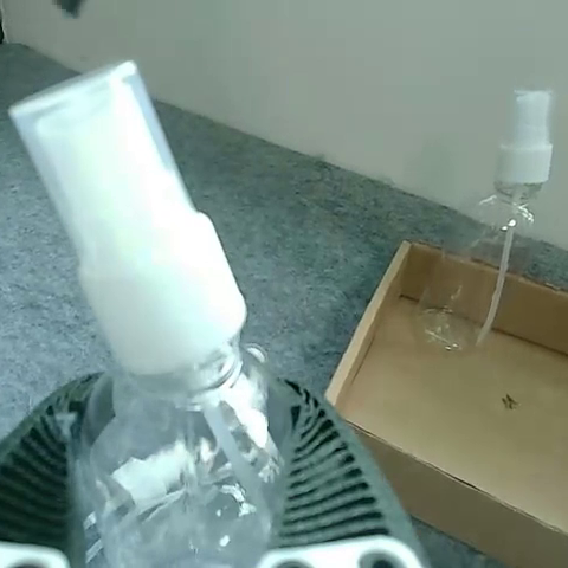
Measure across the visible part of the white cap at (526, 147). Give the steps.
Actual size ≈ 4.0 cm
Edges: (522, 182), (533, 92)
Apparent size = √((533 − 522)² + (182 − 92)²) = 91 px
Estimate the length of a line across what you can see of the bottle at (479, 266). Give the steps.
Actual size ≈ 13.8 cm
Edges: (442, 347), (548, 119)
Apparent size = √((548 − 442)² + (347 − 119)²) = 251 px
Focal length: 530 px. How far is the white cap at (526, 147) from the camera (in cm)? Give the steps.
Distance = focal length × actual size ÷ apparent size = 530 × 4.0 ÷ 91 = 23.3 cm
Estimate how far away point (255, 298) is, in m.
0.344
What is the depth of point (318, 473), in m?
0.090
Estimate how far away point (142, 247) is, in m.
0.074
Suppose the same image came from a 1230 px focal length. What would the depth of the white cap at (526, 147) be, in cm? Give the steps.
Distance = focal length × actual size ÷ apparent size = 1230 × 4.0 ÷ 91 = 54.1 cm
